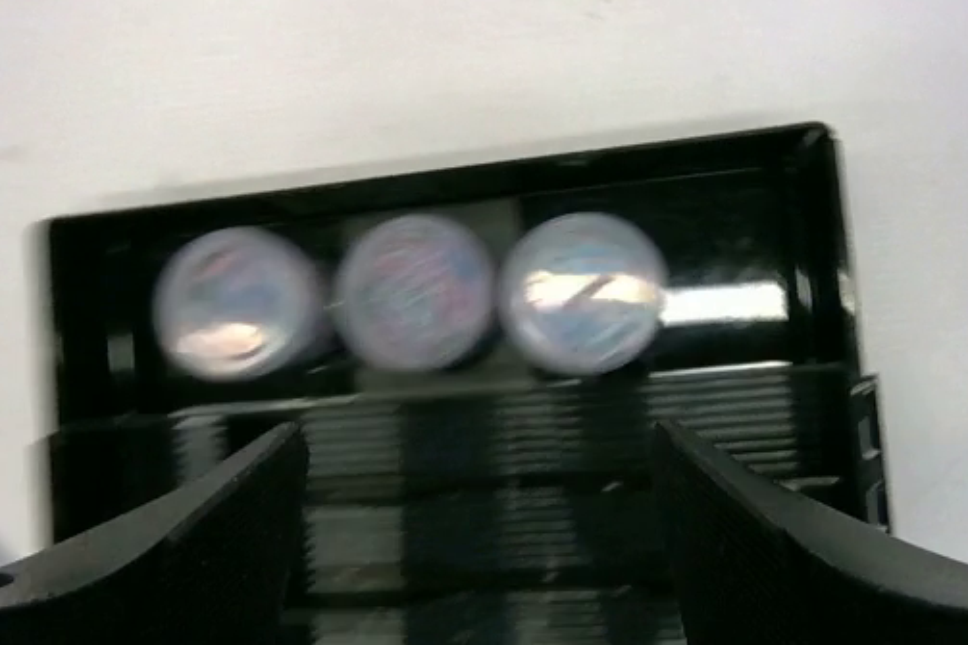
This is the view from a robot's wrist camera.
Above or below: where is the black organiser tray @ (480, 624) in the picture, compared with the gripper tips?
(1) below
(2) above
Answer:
1
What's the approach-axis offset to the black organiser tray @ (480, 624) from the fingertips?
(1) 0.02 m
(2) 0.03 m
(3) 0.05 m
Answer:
2
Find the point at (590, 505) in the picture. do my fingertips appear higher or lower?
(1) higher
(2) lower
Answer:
1
